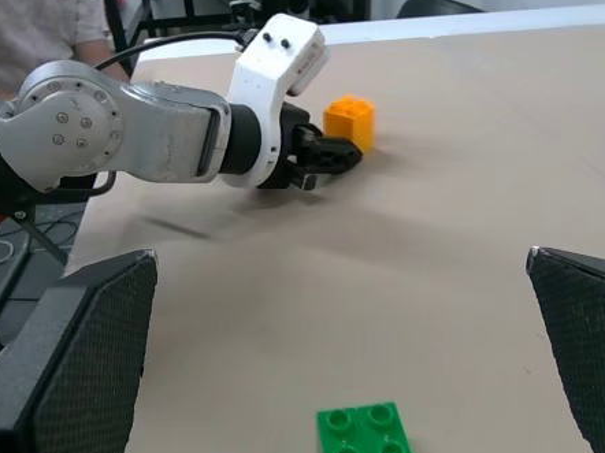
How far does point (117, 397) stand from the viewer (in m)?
0.079

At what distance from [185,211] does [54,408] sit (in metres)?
0.338

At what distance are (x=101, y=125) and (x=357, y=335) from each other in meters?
0.176

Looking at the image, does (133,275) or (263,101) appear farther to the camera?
(263,101)

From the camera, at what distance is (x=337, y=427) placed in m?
0.194

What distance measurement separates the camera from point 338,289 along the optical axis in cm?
31.4

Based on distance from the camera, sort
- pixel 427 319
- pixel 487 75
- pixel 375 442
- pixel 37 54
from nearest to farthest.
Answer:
pixel 375 442, pixel 427 319, pixel 487 75, pixel 37 54

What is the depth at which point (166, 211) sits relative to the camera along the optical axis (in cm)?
39.4

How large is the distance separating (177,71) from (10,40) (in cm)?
60.7

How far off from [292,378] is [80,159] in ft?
0.536

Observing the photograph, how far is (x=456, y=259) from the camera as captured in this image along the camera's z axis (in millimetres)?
333

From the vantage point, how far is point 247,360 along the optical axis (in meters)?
0.272

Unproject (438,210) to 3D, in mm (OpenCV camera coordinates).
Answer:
(95, -12, 380)

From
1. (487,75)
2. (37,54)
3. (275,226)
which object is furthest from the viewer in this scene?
(37,54)

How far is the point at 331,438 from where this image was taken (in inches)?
7.65

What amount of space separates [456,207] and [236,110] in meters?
0.166

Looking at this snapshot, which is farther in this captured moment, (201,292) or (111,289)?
(201,292)

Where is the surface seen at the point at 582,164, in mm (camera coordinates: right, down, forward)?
(219, -48, 424)

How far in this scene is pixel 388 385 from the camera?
0.257 metres

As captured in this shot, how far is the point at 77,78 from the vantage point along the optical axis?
0.277 m

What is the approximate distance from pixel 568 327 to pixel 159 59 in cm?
68.5

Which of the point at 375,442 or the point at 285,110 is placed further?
the point at 285,110

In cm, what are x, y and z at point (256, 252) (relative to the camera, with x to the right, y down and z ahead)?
(-2.9, 1.7, 34.8)
